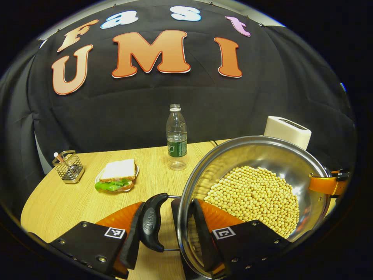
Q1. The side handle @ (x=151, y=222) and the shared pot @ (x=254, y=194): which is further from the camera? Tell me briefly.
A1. the shared pot

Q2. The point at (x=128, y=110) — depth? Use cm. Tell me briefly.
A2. Depth: 51 cm.

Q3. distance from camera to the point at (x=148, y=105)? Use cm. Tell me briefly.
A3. 52 cm from the camera.

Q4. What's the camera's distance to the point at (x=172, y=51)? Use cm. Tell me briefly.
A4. Approximately 42 cm.

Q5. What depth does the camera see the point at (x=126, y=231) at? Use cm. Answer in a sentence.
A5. I'd estimate 6 cm.

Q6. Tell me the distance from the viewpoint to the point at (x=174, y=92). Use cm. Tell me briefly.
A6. Looks like 51 cm.

